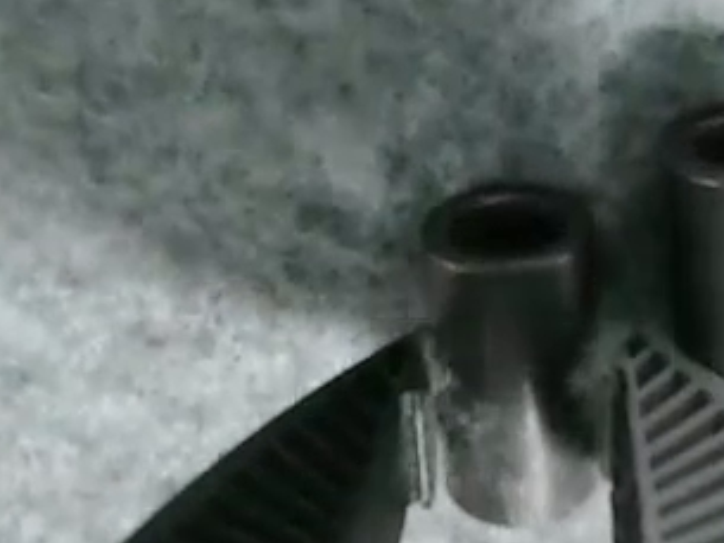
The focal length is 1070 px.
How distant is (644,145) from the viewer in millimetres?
111

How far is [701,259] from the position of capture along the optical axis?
10.2cm

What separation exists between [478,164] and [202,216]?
0.104 ft

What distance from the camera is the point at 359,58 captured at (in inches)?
4.35

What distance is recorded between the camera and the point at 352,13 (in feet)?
0.355

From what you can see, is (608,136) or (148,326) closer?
(608,136)

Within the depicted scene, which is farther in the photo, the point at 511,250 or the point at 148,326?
the point at 148,326

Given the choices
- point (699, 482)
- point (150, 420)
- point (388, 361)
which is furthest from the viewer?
point (150, 420)

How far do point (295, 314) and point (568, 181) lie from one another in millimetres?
36

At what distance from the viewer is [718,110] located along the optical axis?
4.16 inches

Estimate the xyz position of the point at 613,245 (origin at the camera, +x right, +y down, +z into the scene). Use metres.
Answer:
(0.028, -0.003, 0.117)

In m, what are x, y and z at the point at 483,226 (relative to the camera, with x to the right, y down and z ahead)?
(0.013, -0.005, 0.114)

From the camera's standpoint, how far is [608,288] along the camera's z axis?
119 millimetres

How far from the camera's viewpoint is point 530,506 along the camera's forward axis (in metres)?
0.115

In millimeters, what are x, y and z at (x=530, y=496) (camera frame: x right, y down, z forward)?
(18, 24, 115)

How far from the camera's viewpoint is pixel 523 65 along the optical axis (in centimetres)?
10.8

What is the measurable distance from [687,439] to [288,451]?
0.039 m

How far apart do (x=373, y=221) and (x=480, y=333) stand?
2.2 centimetres

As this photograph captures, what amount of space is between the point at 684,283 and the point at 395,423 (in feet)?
0.113

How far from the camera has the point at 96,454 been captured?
0.142 m

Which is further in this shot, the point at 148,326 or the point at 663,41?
the point at 148,326

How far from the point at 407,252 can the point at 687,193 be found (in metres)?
0.034

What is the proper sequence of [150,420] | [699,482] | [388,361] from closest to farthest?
1. [699,482]
2. [388,361]
3. [150,420]
